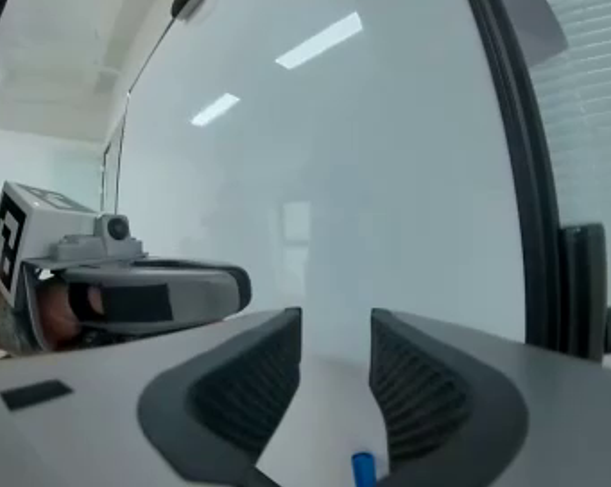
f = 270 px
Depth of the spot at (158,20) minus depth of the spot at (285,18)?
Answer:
Around 147.2 cm deeper.
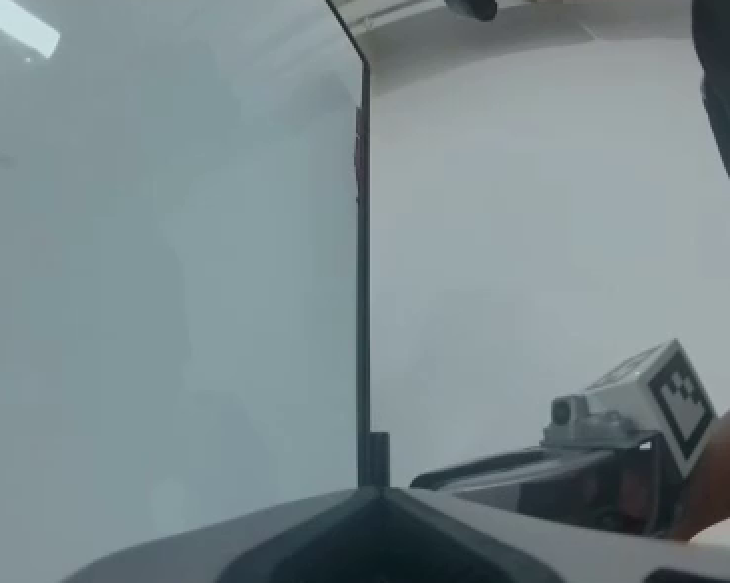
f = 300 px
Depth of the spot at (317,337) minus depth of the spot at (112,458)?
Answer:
Around 14.2 cm deeper.
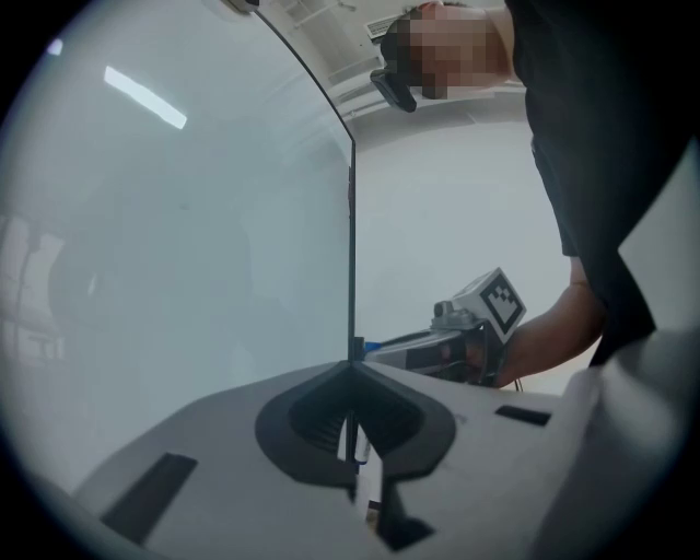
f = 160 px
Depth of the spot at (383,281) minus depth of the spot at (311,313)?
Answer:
Around 59.8 cm deeper.
